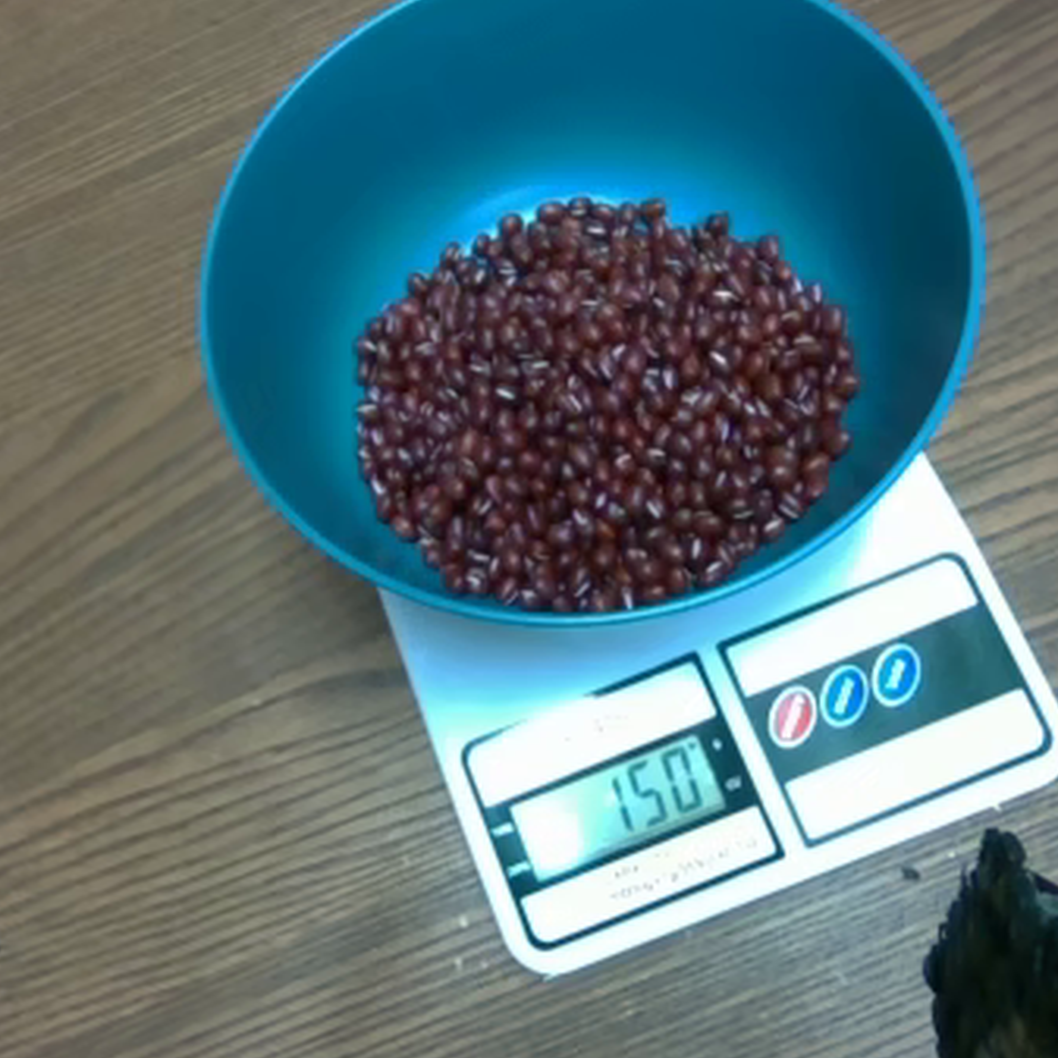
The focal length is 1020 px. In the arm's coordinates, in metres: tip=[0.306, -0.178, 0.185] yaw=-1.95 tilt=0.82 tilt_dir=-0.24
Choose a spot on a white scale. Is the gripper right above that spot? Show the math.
White scale: pixel (689, 755)
Going straight down, the gripper lands at: (572, 926)
Gap right in the image ≈ 0.032 m
Gap up in the image ≈ 0.042 m
Image right, in the arm's axes = (cos(yaw), sin(yaw)) = (cos(-1.95), sin(-1.95)) = (-0.370, -0.929)
Image up, in the arm's axes = (-sin(yaw), cos(yaw)) = (0.929, -0.370)
Move = gap right × image right + gap up × image up = 0.032 × (-0.370, -0.929) + 0.042 × (0.929, -0.370) = (0.027, -0.045) m
Goal = tip + move = (0.306, -0.178) + (0.027, -0.045) = (0.333, -0.223) m
Length of the move = √(0.027² + (-0.045)²) = 0.052 m
Lined up (within 0.02 m)? 0.052 ≥ 0.02, so no
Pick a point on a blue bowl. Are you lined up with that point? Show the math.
Blue bowl: pixel (717, 95)
Going straight down, the gripper lands at: (572, 926)
Gap right in the image ≈ 0.045 m
Gap up in the image ≈ 0.201 m
Image right, in the arm's axes = (cos(yaw), sin(yaw)) = (cos(-1.95), sin(-1.95)) = (-0.370, -0.929)
Image up, in the arm's axes = (-sin(yaw), cos(yaw)) = (0.929, -0.370)
Move = gap right × image right + gap up × image up = 0.045 × (-0.370, -0.929) + 0.201 × (0.929, -0.370) = (0.170, -0.116) m
Goal = tip + move = (0.306, -0.178) + (0.170, -0.116) = (0.476, -0.294) m
Length of the move = √(0.170² + (-0.116)²) = 0.206 m
Lined up (within 0.02 m)? 0.206 ≥ 0.02, so no
